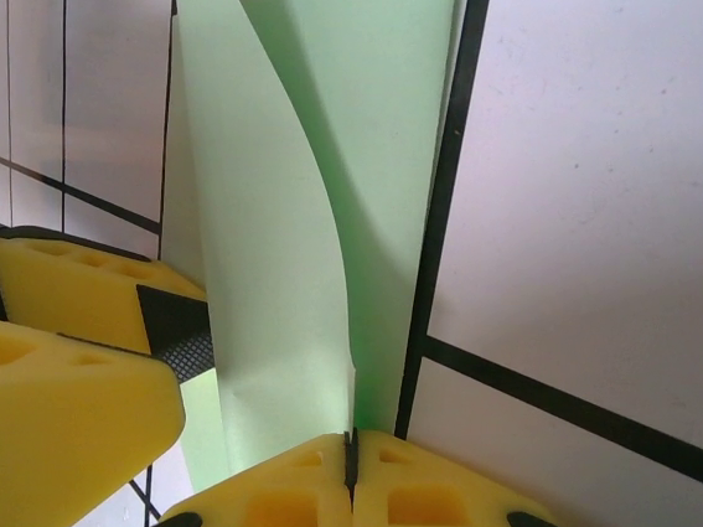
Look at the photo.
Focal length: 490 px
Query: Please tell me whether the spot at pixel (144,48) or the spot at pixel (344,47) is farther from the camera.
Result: The spot at pixel (144,48)
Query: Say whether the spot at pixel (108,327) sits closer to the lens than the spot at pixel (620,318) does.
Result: No
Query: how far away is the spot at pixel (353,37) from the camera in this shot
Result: About 4 in
